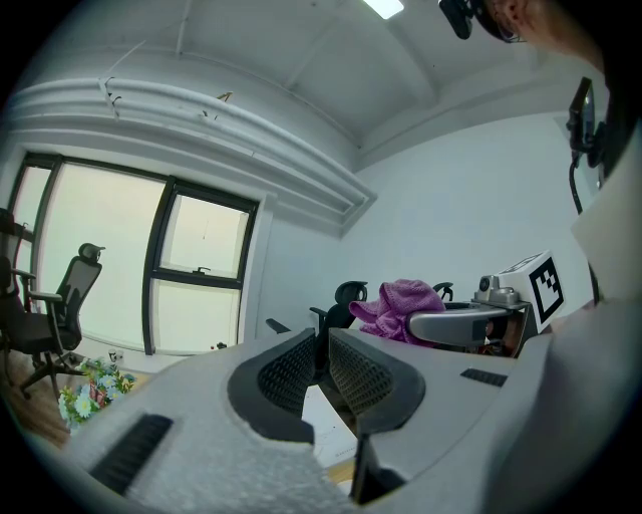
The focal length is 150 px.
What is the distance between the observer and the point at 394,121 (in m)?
1.559

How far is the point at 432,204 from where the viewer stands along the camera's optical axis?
44.10 inches

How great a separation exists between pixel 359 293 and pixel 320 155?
1121 mm

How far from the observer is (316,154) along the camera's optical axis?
3.543 feet

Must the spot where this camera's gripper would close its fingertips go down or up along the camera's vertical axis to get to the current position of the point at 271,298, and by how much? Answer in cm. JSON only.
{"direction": "down", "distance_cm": 36.3}

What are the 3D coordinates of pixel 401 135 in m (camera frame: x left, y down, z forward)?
(-0.989, -1.479, 1.453)

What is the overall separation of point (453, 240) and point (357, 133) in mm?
2134

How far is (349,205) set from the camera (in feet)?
6.360

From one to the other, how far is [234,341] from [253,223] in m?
1.304

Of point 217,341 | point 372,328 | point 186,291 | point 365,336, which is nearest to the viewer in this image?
point 365,336

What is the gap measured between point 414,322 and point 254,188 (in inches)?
60.49

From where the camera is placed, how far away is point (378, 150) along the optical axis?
5.615 ft

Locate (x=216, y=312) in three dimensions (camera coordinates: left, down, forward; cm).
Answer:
(108.3, 59.6, 132.7)

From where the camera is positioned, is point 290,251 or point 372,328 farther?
point 290,251

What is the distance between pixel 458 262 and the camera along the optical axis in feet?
2.974

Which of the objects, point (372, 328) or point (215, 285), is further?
point (215, 285)

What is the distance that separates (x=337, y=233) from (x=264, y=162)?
1.169 metres

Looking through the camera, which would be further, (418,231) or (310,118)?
(310,118)

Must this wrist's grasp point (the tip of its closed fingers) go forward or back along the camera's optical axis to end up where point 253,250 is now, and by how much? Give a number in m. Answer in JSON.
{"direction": "forward", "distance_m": 1.211}

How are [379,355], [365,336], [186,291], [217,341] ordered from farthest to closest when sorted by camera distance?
[217,341], [186,291], [365,336], [379,355]

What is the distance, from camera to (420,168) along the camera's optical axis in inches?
48.53

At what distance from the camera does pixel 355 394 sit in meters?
0.069

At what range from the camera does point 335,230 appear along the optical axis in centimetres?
191.3

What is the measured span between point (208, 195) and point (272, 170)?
2.246ft

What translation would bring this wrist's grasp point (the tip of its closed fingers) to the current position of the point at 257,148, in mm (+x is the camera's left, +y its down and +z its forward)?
(518, -906, 901)

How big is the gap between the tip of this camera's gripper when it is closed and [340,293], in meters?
0.886

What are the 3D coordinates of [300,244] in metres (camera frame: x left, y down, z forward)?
(0.222, -0.112, 1.596)
